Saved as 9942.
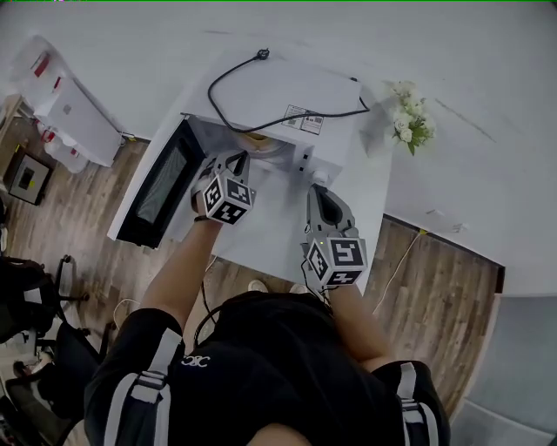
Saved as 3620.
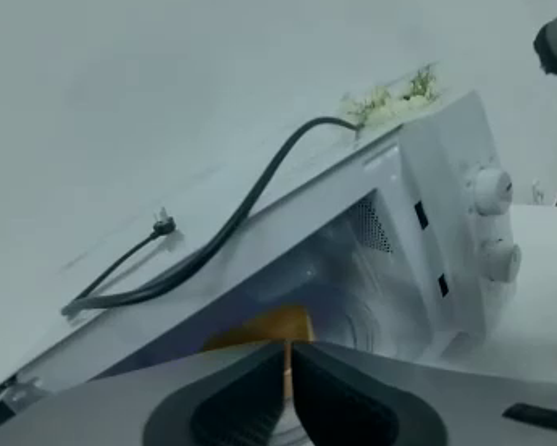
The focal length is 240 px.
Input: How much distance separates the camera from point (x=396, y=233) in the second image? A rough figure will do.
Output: 185 mm
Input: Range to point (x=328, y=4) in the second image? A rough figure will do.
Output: 480 mm
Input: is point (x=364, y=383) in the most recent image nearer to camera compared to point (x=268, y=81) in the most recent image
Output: Yes
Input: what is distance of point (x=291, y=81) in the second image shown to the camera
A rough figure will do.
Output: 474 mm
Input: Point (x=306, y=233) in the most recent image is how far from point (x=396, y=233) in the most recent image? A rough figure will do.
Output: 81 mm
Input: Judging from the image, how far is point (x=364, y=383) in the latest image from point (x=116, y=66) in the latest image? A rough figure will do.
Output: 577 mm
